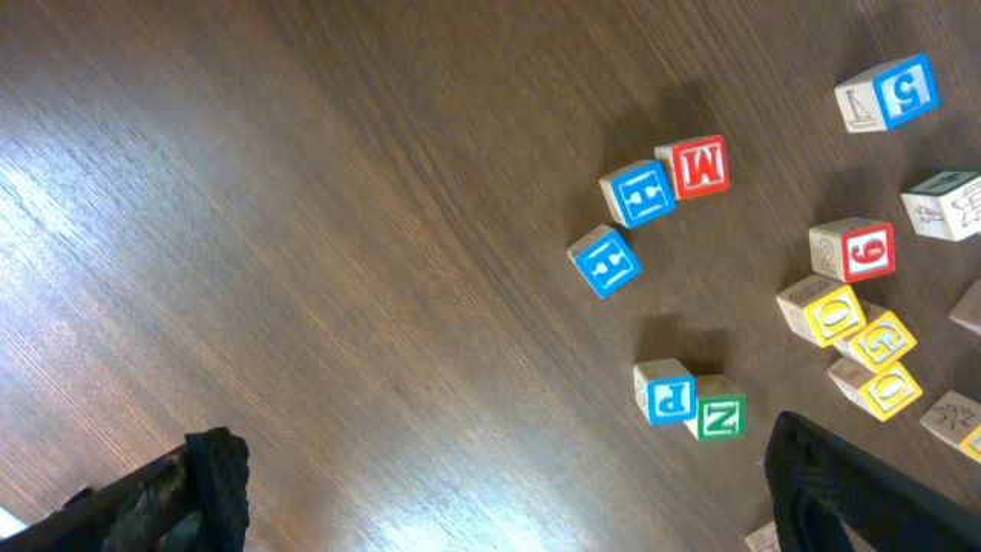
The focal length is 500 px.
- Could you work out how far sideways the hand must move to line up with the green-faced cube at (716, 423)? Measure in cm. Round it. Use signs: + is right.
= +14
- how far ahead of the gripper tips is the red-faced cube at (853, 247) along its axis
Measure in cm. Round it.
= 20
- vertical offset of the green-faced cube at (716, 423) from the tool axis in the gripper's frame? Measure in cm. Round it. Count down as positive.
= +15
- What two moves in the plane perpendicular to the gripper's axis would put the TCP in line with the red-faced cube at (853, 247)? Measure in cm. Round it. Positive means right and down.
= (+21, +4)
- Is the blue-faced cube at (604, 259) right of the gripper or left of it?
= right
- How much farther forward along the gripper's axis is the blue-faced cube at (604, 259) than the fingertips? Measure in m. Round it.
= 0.19
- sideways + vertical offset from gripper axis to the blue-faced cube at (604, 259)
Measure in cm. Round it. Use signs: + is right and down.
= (+7, +5)
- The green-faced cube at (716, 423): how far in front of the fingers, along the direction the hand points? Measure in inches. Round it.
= 7
